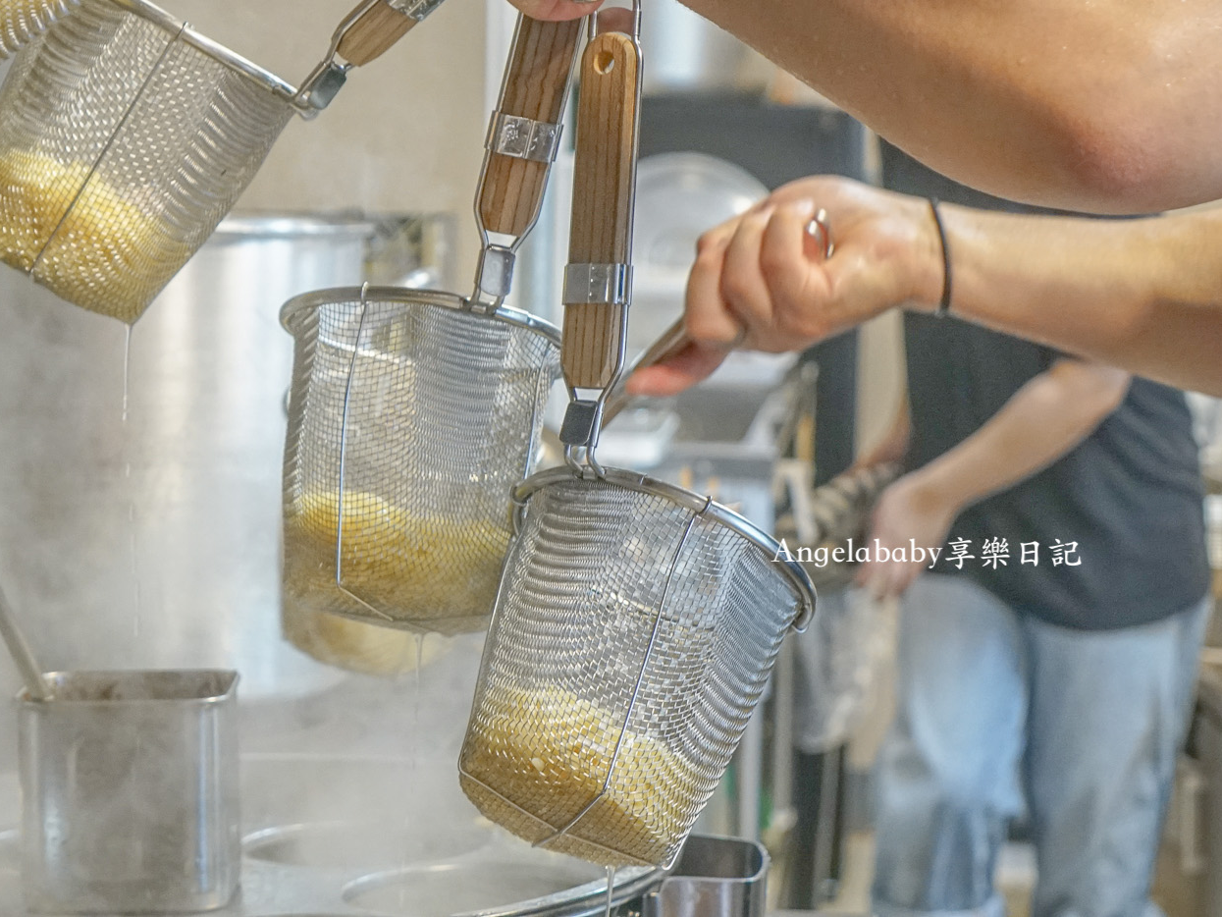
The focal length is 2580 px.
### how far is the noodle strainer basket located at (615, 582) from the stainless steel pot located at (155, 458) in real life
63 cm

### The noodle strainer basket located at (615, 582) length?
34 cm

### How broad is the noodle strainer basket located at (615, 582)?
13 cm

### Camera distance of the stainless steel pot located at (155, 458)?
166 cm

